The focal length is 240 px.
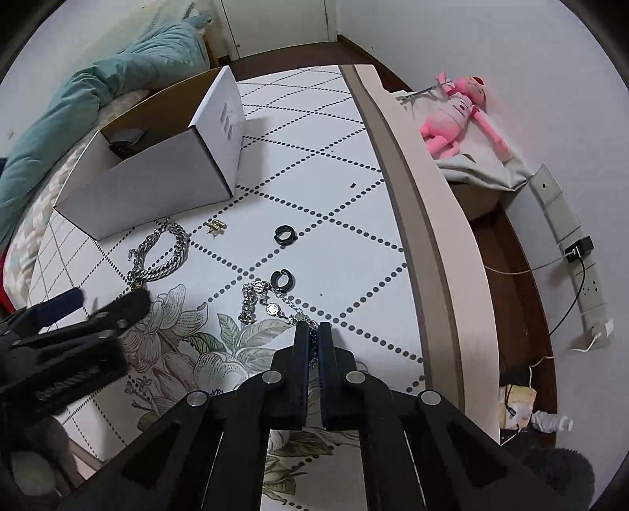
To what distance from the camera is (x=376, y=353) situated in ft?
0.403

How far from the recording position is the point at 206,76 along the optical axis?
0.161 meters

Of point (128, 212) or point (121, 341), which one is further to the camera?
point (128, 212)

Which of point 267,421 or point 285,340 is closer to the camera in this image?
point 267,421

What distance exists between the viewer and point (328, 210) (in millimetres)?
161

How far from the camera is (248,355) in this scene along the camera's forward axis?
0.425 feet

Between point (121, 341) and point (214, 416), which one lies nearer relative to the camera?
point (214, 416)

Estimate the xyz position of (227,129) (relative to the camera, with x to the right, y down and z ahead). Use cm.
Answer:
(-6.8, -11.0, 16.1)

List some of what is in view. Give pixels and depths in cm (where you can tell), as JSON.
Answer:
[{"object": "small gold earring", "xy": [216, 227], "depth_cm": 16.3}, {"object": "thin charm bracelet", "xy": [267, 303]}]

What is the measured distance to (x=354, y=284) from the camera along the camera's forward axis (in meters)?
0.139

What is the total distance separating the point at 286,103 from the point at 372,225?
18.5cm

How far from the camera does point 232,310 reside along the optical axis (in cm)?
14.1

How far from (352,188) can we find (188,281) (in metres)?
0.133

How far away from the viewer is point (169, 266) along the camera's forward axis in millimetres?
159

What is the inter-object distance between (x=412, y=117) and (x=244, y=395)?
0.748 meters

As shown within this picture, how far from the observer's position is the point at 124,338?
140mm

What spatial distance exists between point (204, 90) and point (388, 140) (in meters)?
0.185

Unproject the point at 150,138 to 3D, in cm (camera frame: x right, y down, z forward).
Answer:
(-16.6, -13.2, 18.0)
